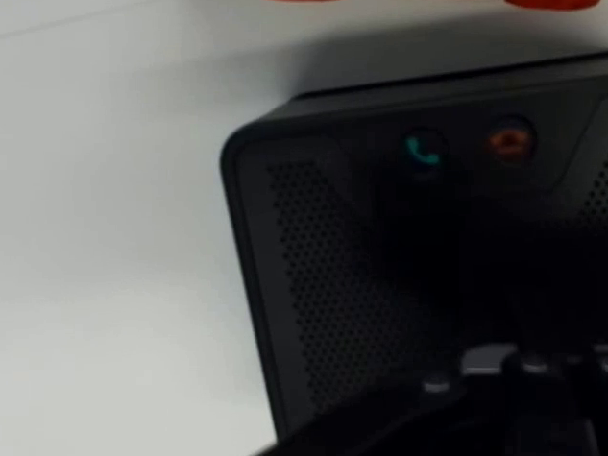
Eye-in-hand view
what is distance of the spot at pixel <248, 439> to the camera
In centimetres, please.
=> 27 cm
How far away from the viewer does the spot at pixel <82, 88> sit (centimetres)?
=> 25 cm
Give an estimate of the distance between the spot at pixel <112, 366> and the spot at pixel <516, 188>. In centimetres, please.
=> 18 cm
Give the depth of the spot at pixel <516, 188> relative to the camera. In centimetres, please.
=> 16 cm
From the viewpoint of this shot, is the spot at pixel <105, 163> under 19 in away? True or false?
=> true
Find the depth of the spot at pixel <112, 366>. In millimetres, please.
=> 276 mm
